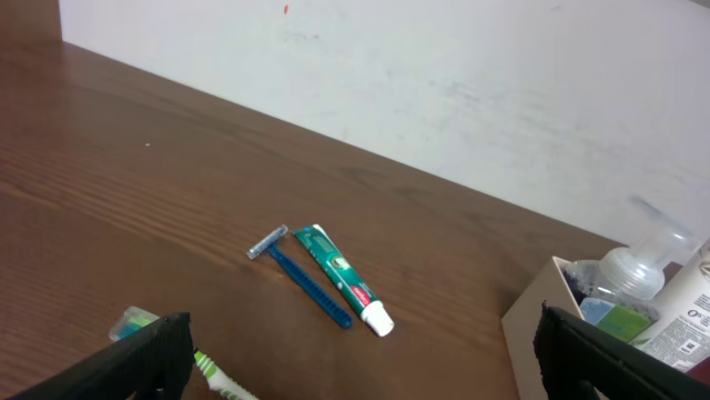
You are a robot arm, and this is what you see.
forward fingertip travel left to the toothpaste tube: 20 centimetres.
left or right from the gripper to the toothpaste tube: Left.
